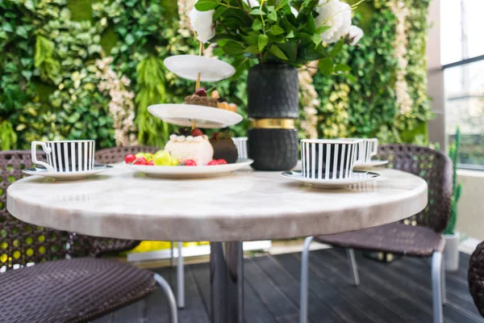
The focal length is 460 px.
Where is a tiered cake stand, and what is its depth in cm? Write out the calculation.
Location: (195, 116)
Endpoints: (189, 178), (202, 56)
Size in pixels = sqrt((202 - 189)**2 + (178 - 56)**2) = 123 px
Physical size ~ 25.6 cm
Distance = focal length * physical size / size in pixels = 460 * 25.6 / 123 = 95.7 cm
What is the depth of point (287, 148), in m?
1.047
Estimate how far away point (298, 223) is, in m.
0.615
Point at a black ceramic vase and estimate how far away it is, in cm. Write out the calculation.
Location: (273, 116)
Endpoints: (272, 63), (273, 169)
Size in pixels = sqrt((273 - 272)**2 + (169 - 63)**2) = 106 px
Physical size ~ 24.5 cm
Distance = focal length * physical size / size in pixels = 460 * 24.5 / 106 = 106.3 cm
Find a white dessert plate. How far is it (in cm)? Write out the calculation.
Location: (190, 169)
Endpoints: (127, 166), (252, 161)
Size in pixels = sqrt((252 - 127)**2 + (166 - 161)**2) = 125 px
Physical size ~ 23.9 cm
Distance = focal length * physical size / size in pixels = 460 * 23.9 / 125 = 88.0 cm
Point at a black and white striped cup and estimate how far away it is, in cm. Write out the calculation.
Location: (66, 155)
Endpoints: (32, 154), (93, 156)
Size in pixels = sqrt((93 - 32)**2 + (156 - 154)**2) = 61 px
Physical size ~ 11.7 cm
Distance = focal length * physical size / size in pixels = 460 * 11.7 / 61 = 88.2 cm
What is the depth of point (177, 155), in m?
0.962
